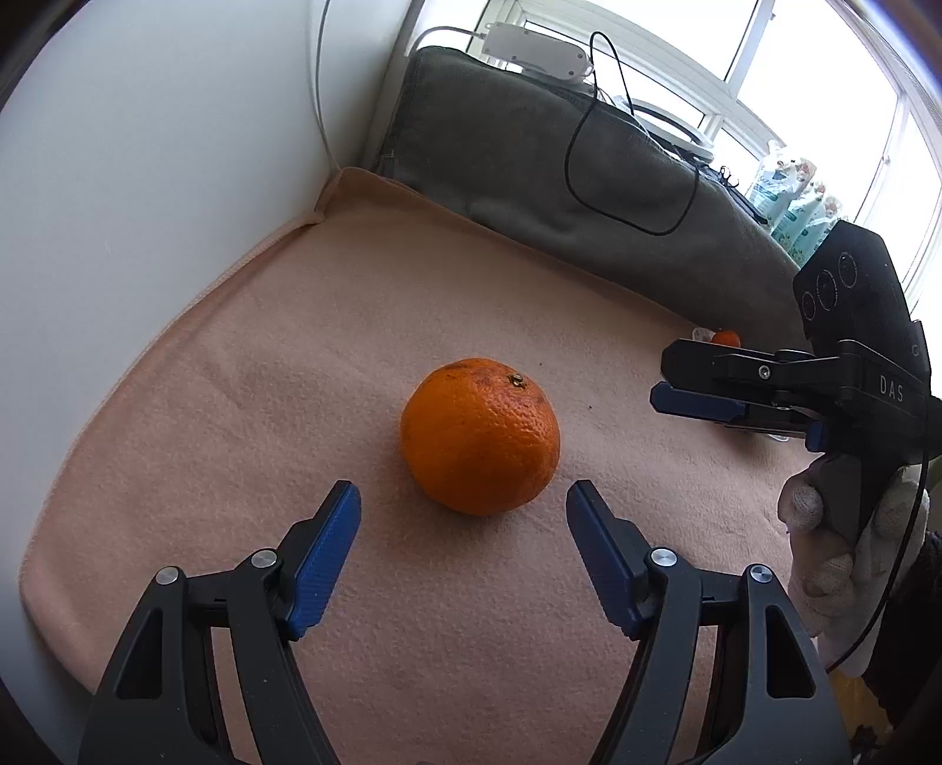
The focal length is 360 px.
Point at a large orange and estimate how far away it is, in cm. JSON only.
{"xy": [478, 428], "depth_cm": 13.3}
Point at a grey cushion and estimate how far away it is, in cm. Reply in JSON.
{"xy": [478, 136], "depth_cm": 31.3}
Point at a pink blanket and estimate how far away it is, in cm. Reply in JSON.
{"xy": [463, 641], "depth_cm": 11.6}
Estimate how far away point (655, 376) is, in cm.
31.1
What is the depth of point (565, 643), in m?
0.125
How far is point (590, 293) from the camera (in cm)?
37.7
